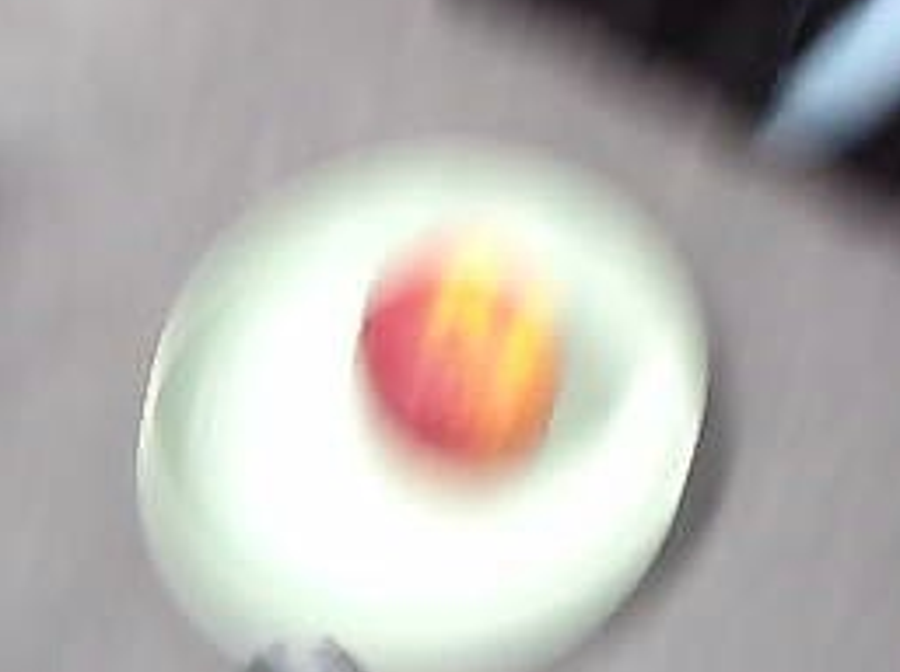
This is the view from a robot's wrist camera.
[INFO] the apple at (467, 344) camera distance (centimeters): 52
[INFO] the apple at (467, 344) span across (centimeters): 7
